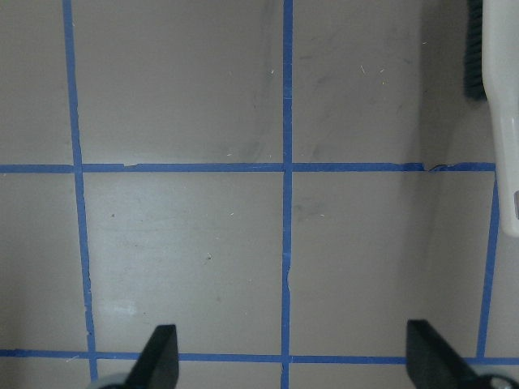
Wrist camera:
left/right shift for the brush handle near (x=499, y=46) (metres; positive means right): +0.21
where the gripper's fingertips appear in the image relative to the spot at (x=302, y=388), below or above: above
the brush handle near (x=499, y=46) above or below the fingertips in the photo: above
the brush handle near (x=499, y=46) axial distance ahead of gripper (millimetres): 209
